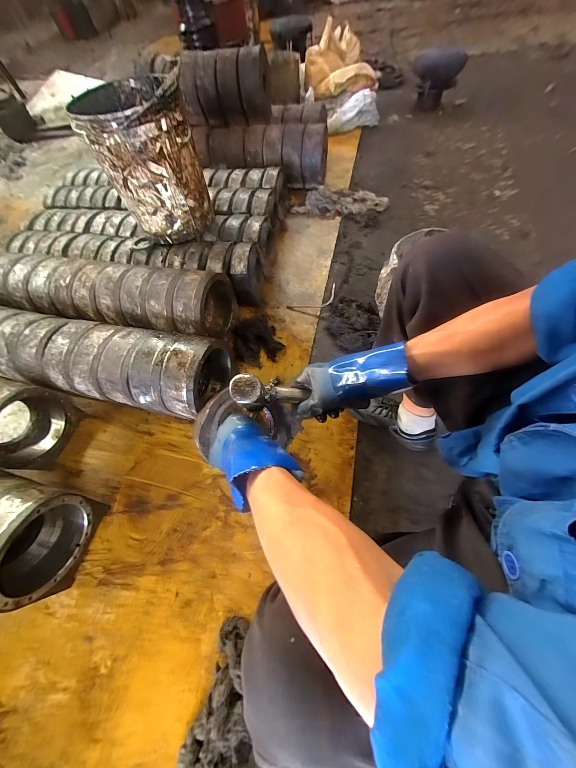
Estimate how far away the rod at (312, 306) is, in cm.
103.3
